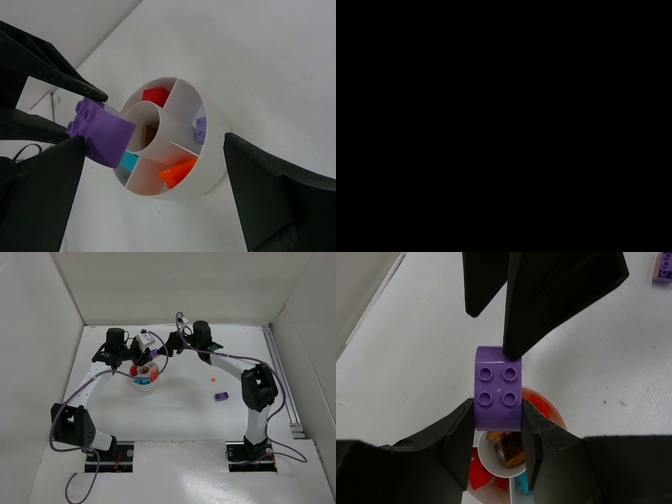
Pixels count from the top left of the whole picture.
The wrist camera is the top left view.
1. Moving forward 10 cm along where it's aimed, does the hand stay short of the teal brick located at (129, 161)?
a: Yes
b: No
b
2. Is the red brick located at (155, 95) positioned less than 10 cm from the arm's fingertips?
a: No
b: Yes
a
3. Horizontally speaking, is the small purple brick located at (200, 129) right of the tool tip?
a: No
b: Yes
b
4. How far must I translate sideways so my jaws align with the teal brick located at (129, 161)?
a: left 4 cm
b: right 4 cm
a
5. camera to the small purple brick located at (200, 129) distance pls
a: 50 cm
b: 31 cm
b
